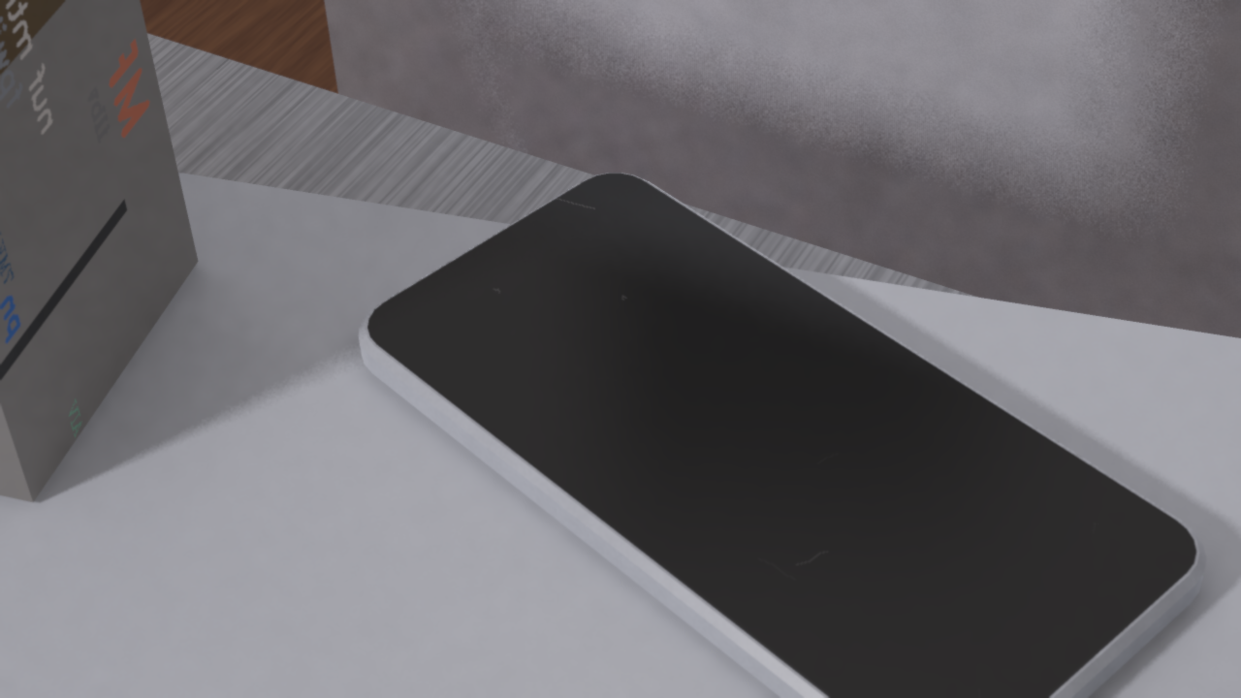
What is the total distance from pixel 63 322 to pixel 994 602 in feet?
0.59

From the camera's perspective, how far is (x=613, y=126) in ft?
2.95

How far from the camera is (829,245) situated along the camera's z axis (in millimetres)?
882

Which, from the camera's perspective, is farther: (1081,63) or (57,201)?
(1081,63)

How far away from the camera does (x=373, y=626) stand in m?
0.36

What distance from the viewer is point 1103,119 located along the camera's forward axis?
2.532ft

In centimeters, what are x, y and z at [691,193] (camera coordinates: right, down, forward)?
(3.1, -6.8, 90.2)

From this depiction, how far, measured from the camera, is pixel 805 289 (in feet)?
1.36

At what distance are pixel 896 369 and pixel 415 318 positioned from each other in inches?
3.77

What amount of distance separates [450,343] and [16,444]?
0.08 m

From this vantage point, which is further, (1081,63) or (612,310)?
(1081,63)

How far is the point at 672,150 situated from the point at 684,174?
1.3cm

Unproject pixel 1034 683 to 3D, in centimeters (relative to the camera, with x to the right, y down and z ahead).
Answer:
(6.8, 5.5, 34.1)

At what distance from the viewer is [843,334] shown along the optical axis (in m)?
0.40

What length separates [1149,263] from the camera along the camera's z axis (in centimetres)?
80.3

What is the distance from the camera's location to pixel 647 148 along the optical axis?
0.90 m

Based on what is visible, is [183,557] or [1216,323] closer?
[183,557]
